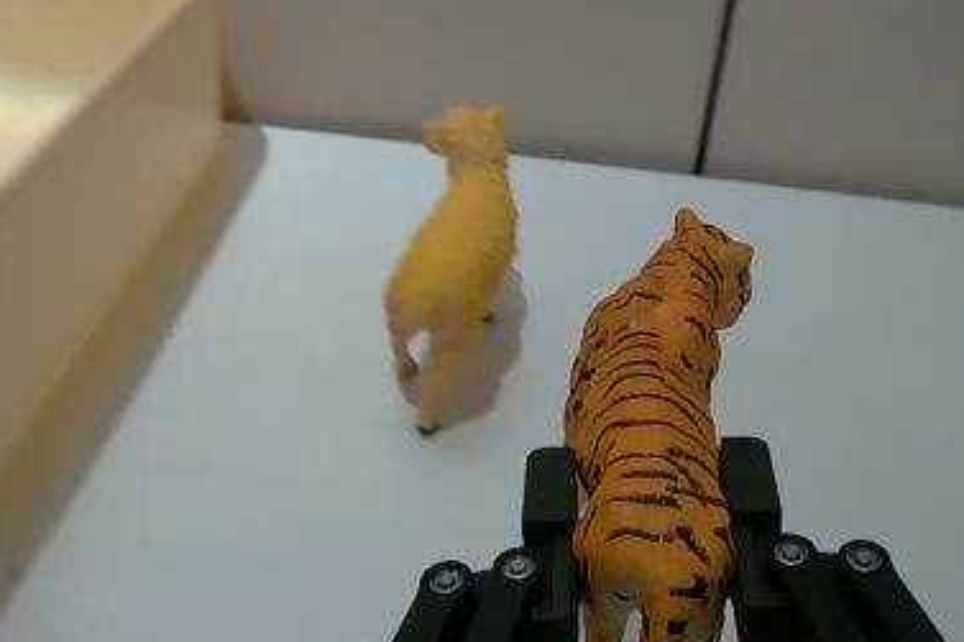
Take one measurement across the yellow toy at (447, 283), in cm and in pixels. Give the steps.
Actual size ≈ 9.8 cm
Endpoints: (414, 415), (494, 105)
Apparent size = √((494 - 414)² + (415 - 105)²) = 320 px
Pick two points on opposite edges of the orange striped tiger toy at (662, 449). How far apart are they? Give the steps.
Actual size ≈ 2.6 cm
Endpoints: (567, 444), (717, 453)
Apparent size = √((717 - 567)² + (453 - 444)²) = 150 px
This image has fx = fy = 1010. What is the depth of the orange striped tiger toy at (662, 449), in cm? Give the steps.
Depth = focal length × actual size / apparent size = 1010 × 2.6 / 150 = 17.5 cm
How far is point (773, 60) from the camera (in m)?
0.400
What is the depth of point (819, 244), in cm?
39.6
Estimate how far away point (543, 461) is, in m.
0.169
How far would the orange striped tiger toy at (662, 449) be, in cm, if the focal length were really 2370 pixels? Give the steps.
Depth = focal length × actual size / apparent size = 2370 × 2.6 / 150 = 41.1 cm
